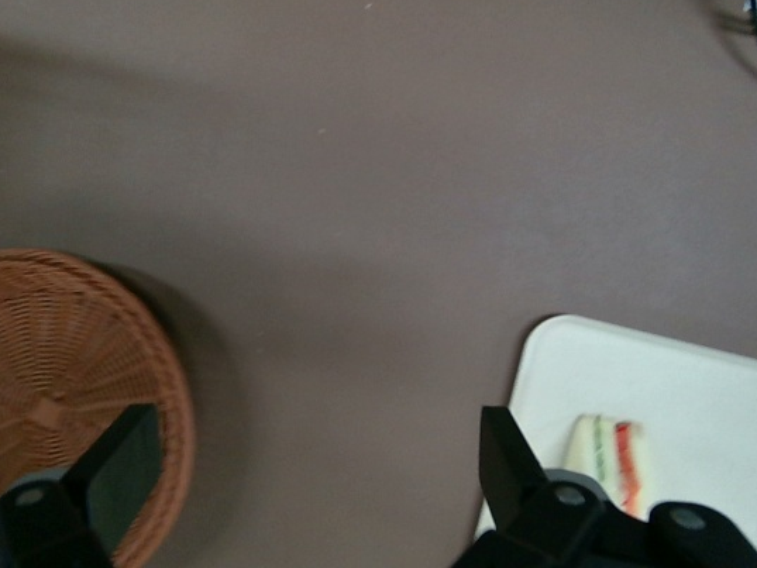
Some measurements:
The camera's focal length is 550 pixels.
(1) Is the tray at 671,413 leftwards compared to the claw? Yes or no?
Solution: No.
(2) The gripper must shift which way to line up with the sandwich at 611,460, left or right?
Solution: Right, I think.
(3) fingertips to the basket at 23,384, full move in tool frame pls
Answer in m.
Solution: In the end effector's own frame, reaching the basket at 23,384 takes a move of 0.291 m left, 0.131 m down and 0.305 m forward.
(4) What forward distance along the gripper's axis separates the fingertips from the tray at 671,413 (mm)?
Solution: 256 mm.
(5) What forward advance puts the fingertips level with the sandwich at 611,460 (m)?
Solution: Approx. 0.242 m.
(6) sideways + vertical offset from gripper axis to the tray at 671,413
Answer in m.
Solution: The in-plane displacement from the gripper axis to the tray at 671,413 amounts to 0.262 m right and 0.135 m down.
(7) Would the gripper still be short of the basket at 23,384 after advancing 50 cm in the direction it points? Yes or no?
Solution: No.
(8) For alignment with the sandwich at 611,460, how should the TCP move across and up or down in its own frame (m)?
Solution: Aligning the claw with the sandwich at 611,460 in the tool frame takes 0.209 m right and 0.167 m down.
